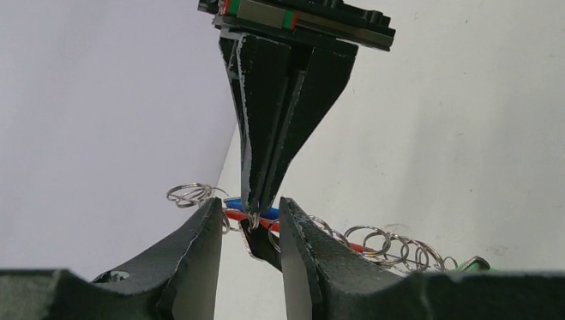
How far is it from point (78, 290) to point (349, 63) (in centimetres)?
15.0

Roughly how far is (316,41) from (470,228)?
296 mm

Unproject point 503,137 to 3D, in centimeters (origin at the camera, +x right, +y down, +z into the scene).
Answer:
(21.8, -2.2, 38.0)

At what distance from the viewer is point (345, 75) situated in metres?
0.166

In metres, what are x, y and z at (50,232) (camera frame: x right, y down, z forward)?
(-0.416, 0.130, 0.632)

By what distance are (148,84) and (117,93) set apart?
64mm

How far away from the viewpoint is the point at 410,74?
50.9 cm

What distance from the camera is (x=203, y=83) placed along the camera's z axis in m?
0.801

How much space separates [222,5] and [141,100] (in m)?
0.639

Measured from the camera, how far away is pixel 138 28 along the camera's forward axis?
2.382ft

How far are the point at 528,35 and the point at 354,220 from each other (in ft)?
0.911

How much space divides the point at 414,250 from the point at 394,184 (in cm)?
8.7

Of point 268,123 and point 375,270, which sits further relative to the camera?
point 268,123

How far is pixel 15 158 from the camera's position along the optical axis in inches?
23.99

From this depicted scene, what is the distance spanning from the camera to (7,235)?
1.965 feet

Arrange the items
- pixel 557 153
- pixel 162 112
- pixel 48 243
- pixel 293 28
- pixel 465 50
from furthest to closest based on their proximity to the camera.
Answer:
pixel 162 112 > pixel 48 243 > pixel 465 50 > pixel 557 153 > pixel 293 28

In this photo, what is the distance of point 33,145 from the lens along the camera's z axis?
0.623 meters

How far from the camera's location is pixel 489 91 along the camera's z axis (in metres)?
0.412

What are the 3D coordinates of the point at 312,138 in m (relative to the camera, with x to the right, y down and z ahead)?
(0.048, -0.036, 0.626)

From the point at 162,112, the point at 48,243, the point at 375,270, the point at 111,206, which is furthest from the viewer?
the point at 162,112

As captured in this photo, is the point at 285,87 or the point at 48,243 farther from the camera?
the point at 48,243

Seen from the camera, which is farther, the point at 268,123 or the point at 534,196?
the point at 534,196

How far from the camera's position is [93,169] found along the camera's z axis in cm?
67.4
